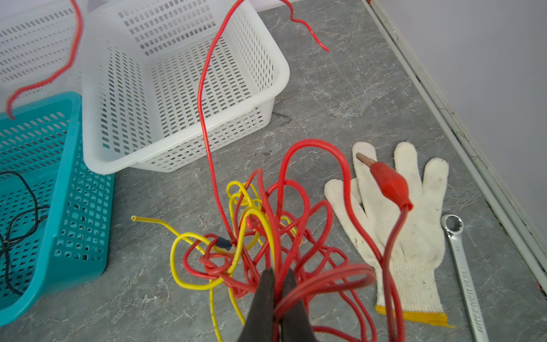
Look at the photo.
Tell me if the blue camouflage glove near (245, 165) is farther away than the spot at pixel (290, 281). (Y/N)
can't see any blue camouflage glove
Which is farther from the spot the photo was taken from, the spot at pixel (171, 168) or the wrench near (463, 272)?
the spot at pixel (171, 168)
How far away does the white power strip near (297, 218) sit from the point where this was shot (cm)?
not in the image
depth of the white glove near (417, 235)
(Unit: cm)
24.3 centimeters
